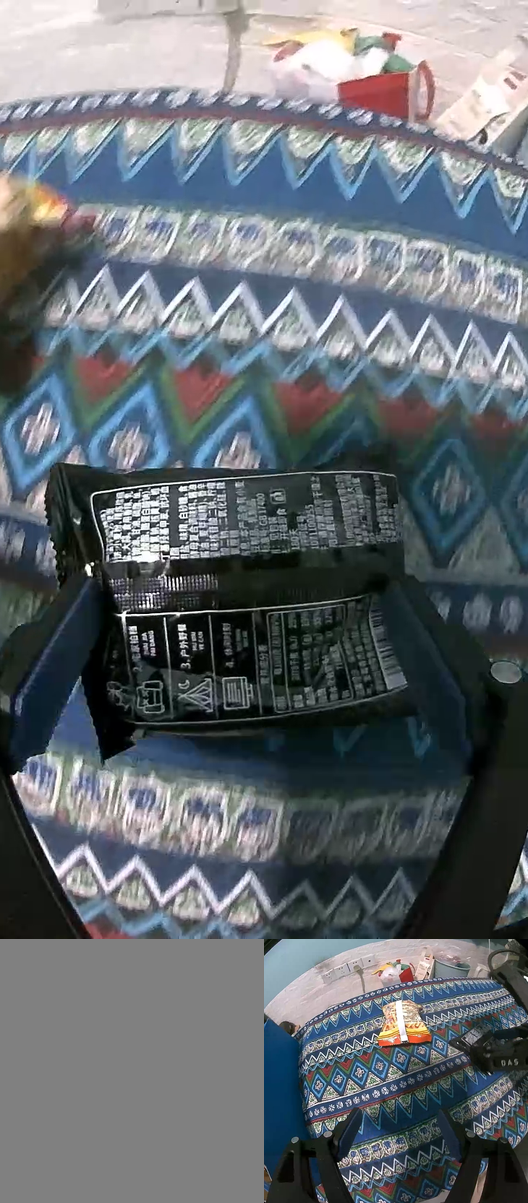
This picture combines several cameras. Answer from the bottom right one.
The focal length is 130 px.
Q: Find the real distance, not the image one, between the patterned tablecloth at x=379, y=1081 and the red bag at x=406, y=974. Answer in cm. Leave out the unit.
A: 60.5
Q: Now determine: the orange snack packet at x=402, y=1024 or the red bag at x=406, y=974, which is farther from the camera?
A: red bag
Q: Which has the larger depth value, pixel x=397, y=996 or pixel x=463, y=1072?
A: pixel x=397, y=996
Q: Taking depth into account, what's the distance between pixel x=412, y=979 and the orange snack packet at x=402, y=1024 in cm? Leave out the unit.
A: 58.3
